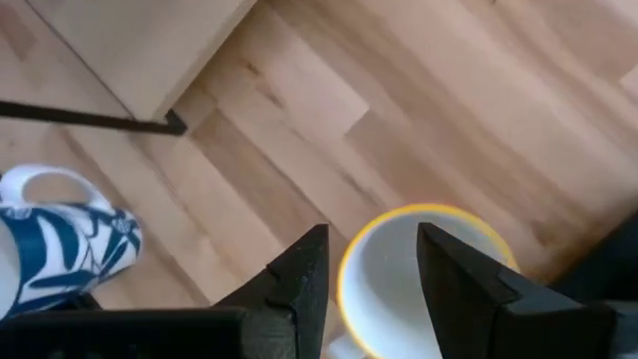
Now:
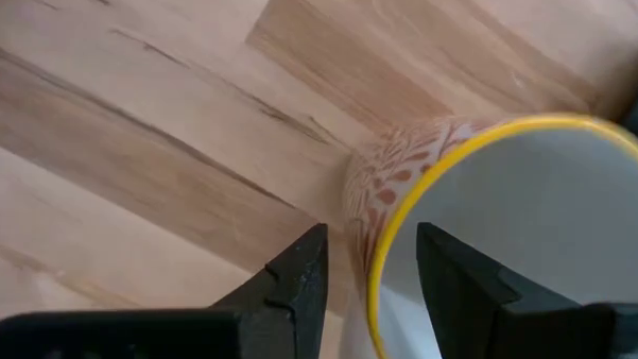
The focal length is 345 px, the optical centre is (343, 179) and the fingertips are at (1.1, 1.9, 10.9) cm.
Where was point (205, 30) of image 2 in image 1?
[323, 128]
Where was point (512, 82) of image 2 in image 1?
[520, 195]
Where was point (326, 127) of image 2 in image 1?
[378, 195]
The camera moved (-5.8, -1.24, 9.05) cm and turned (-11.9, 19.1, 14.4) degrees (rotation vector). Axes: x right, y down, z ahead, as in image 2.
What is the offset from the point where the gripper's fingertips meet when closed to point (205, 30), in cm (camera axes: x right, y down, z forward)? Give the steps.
Match in image 1: (323, 128)
Lens distortion: small, but the point shifts too little to triangulate reliably
Depth: about 15.8 cm
Right of the camera = (x - centre x) * depth / focal length = (205 - 343) * 15.8 / 345 = -6.3 cm
Down from the camera = (y - centre y) * depth / focal length = (30 - 179) * 15.8 / 345 = -6.8 cm
From the fingertips = (right, down, depth) - fingertips = (-6.3, -6.8, 15.8) - (1.1, 1.9, 10.9) = (-7.4, -8.7, 4.9) cm
If I closed now, would that point be between the fingertips? no
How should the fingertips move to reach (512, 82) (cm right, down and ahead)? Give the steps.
Match in image 1: (520, 195)
Lens distortion: small
With the camera's turn undone = (520, 195) rotated by (11.9, -19.1, -14.4) degrees = (385, 97)
Disparity in x = 385 - 512 = -127 px
Pixels from centre = 385 - 343 = 42 px
Depth = (focal length * move right - pixels from centre * move ahead) / disparity = (345 * (-5.8) - 42 * 9.05) / (-127) = (-2001 - 380.1) / (-127) = -2381.1 / (-127) = 18.7 cm
Right of the camera = (x - centre x) * depth / focal length = (512 - 343) * 18.7 / 345 = 9.2 cm
Down from the camera = (y - centre y) * depth / focal length = (82 - 179) * 18.7 / 345 = -5.3 cm
From the fingertips = (right, down, depth) - fingertips = (9.2, -5.3, 18.7) - (1.1, 1.9, 10.9) = (8.1, -7.2, 7.8) cm
If I closed now, would that point be between the fingertips? no
